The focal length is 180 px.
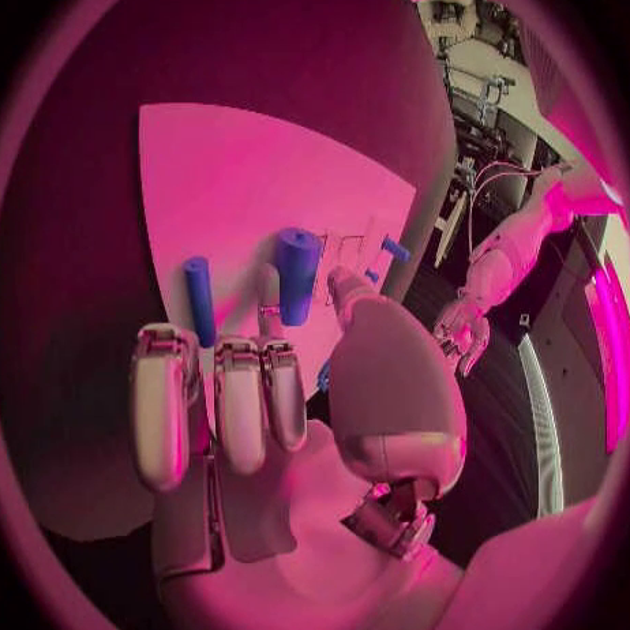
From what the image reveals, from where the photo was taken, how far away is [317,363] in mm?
322

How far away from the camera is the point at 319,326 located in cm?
25.6

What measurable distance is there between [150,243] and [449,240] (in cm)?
185.8

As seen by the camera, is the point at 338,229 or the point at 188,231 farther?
the point at 338,229

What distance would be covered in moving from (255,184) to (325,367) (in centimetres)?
29.8

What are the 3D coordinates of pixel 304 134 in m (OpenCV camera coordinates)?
(-0.006, -0.103, 0.107)

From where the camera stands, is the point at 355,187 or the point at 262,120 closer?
the point at 262,120

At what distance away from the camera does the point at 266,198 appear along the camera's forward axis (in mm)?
113

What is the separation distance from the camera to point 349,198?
174 millimetres

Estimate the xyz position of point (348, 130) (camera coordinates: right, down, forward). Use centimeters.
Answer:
(3.0, -13.0, 12.9)

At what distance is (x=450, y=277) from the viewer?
6.024ft

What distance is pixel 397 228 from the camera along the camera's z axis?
0.984ft

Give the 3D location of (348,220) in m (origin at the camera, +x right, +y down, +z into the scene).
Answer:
(0.037, -0.082, 0.188)

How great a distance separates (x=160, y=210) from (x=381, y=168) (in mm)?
221

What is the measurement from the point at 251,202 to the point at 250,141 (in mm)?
32

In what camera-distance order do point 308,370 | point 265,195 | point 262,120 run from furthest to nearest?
1. point 308,370
2. point 265,195
3. point 262,120

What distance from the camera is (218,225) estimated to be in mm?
98

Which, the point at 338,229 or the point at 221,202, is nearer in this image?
the point at 221,202

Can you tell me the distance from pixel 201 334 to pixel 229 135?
0.096 metres

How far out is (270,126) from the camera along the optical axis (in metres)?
0.089

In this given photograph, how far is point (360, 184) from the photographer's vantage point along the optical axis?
0.575 ft

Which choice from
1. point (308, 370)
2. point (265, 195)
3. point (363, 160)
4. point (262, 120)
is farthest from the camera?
point (308, 370)

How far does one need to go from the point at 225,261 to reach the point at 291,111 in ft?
0.303
